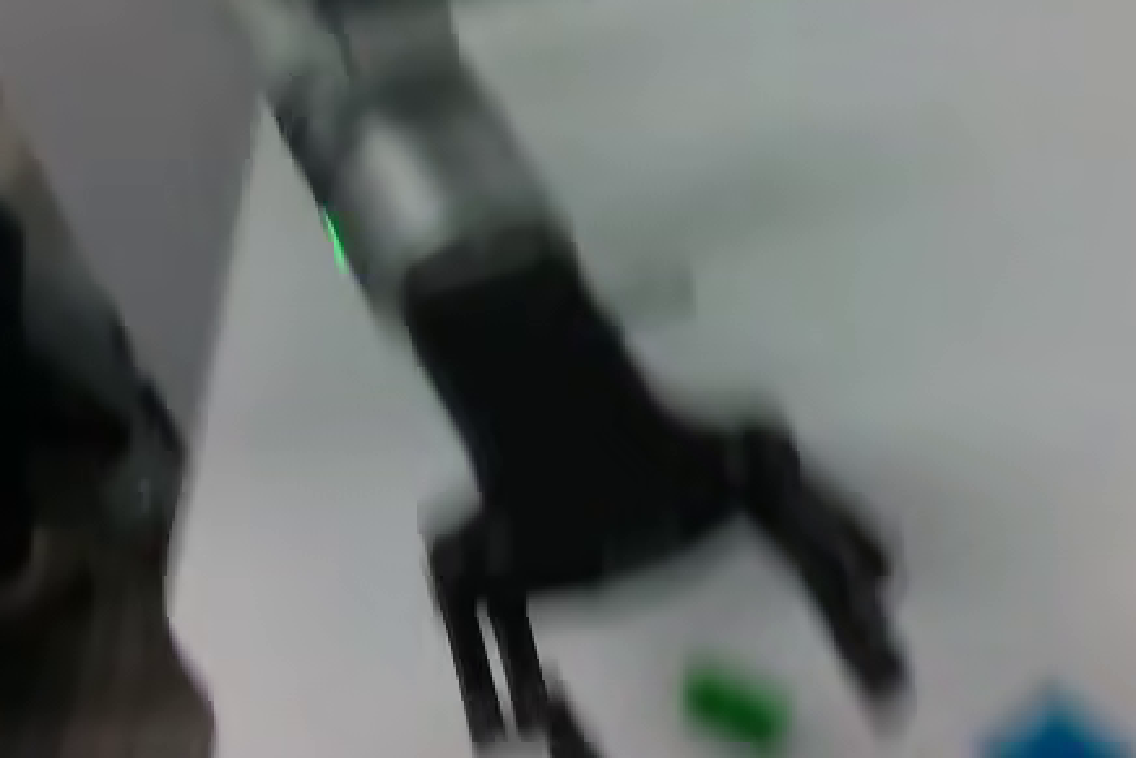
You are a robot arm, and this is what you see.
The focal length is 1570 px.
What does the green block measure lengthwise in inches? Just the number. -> 1.2
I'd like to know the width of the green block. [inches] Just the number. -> 0.7
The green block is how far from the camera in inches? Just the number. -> 17.8
